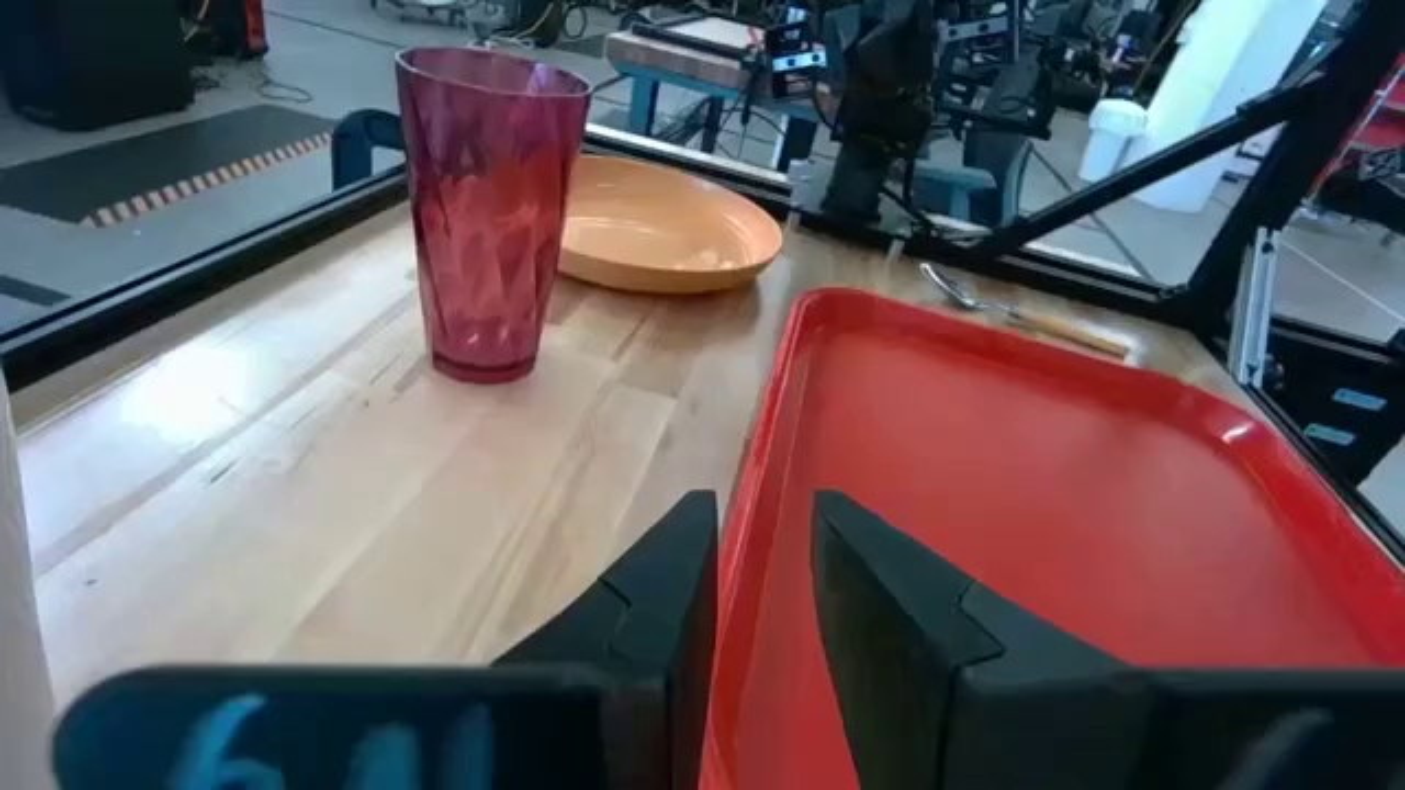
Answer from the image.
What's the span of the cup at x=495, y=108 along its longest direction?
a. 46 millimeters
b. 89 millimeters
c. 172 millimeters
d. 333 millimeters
c. 172 millimeters
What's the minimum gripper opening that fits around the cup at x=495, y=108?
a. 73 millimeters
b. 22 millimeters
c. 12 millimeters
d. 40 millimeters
a. 73 millimeters
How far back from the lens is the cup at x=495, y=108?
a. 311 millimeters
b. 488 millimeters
a. 311 millimeters
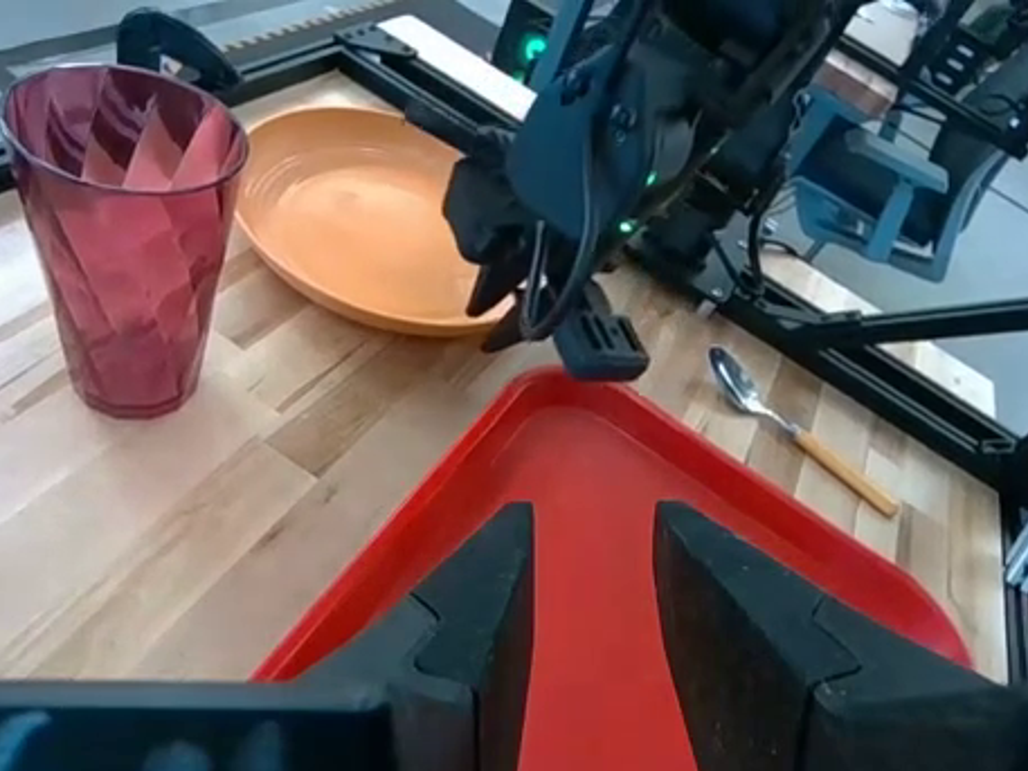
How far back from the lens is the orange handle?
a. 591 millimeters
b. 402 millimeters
a. 591 millimeters
